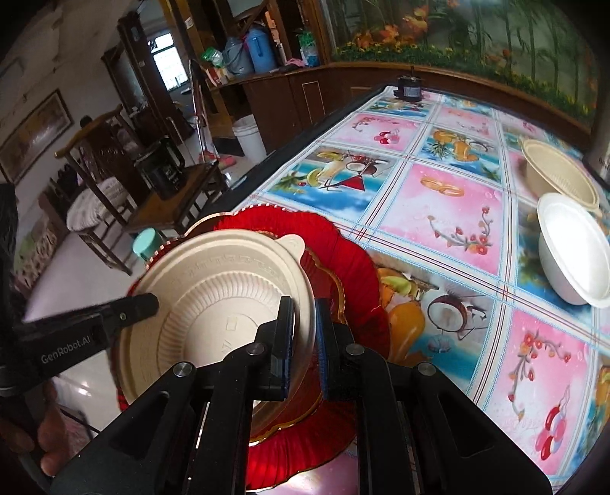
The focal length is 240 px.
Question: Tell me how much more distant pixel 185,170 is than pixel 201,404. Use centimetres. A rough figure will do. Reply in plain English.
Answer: My estimate is 93 cm.

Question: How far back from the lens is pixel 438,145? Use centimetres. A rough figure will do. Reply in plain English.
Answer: The depth is 28 cm.

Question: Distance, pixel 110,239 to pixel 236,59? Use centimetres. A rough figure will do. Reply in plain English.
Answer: Approximately 170 cm.

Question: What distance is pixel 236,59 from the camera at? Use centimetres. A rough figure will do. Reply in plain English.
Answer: Roughly 121 cm.

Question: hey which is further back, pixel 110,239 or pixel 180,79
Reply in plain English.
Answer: Pixel 180,79 is farther.

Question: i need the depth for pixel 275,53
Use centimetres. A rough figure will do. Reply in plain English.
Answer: Maybe 116 cm.

